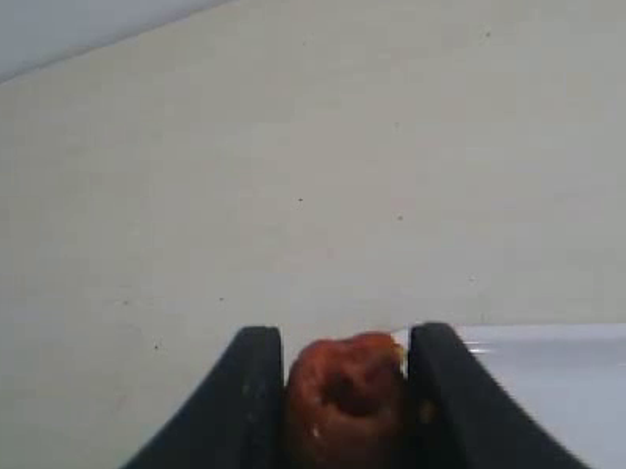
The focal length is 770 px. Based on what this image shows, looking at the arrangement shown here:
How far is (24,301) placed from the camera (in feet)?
1.876

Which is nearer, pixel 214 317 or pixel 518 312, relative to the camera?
pixel 518 312

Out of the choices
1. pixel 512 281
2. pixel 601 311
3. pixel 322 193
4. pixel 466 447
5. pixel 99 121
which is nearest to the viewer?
pixel 466 447

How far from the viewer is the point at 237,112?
20.42 inches

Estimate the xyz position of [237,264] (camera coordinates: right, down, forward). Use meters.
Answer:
(-0.045, 0.018, 0.469)

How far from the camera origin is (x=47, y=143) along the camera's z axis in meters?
0.634

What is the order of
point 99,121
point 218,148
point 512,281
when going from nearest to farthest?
point 512,281
point 218,148
point 99,121

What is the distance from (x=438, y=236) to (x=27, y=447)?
302 millimetres

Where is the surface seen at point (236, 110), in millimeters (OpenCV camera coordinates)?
(-52, -84, 520)

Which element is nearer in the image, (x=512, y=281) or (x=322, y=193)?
(x=512, y=281)

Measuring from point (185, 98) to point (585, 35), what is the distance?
0.286 metres

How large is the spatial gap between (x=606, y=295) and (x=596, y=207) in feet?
0.138

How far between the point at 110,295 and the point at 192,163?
0.334 ft

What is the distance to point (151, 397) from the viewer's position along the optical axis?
0.470m

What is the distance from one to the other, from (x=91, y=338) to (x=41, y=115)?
232 mm

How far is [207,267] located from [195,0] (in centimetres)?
22.0

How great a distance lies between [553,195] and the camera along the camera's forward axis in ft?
1.212

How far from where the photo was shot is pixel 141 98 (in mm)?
584

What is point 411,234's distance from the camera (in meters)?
0.407

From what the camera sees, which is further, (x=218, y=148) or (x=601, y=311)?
(x=218, y=148)

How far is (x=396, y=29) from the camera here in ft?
1.524

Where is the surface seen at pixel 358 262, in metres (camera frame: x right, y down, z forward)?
(0.025, 0.015, 0.419)

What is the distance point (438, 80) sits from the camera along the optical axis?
1.417 feet
